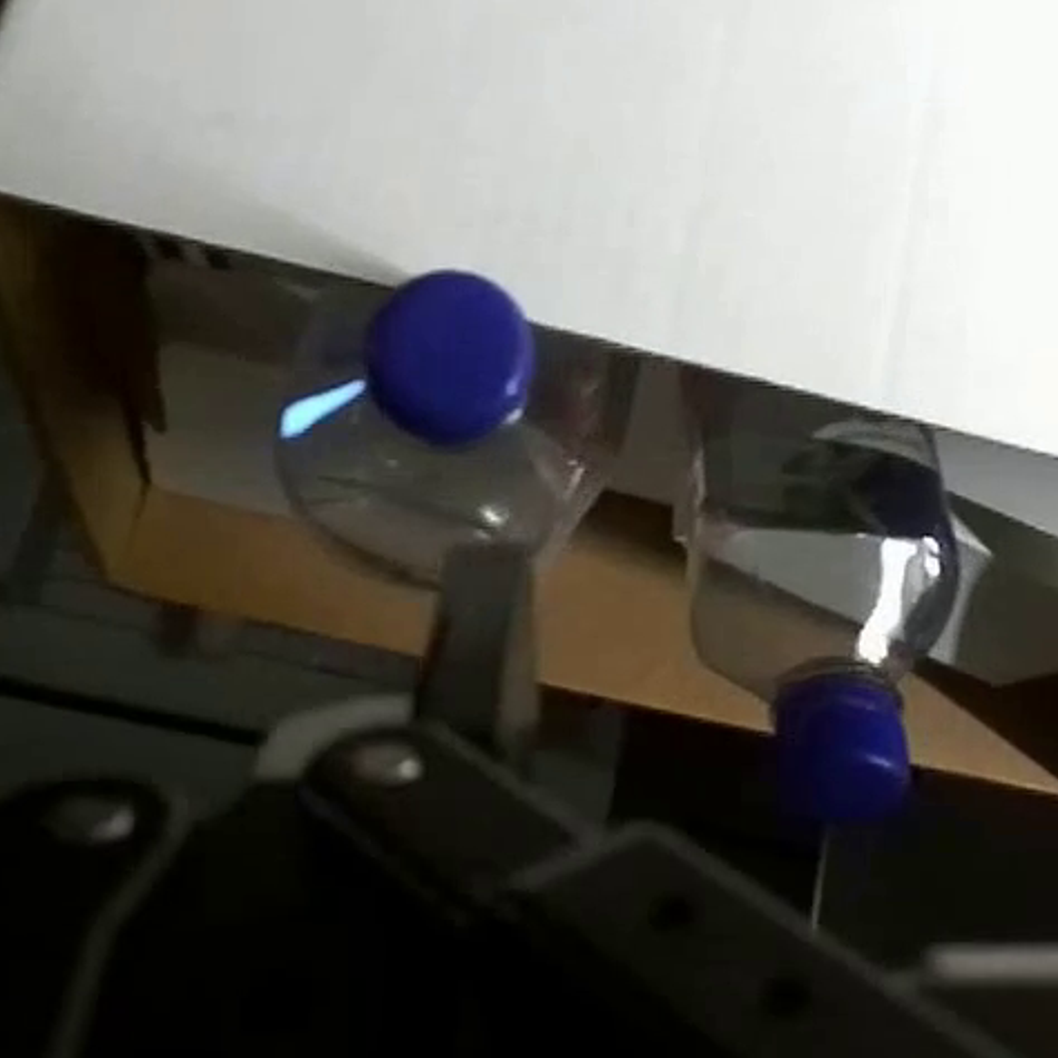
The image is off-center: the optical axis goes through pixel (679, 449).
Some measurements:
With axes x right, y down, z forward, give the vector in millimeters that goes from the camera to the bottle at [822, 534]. (35, 22, 398)
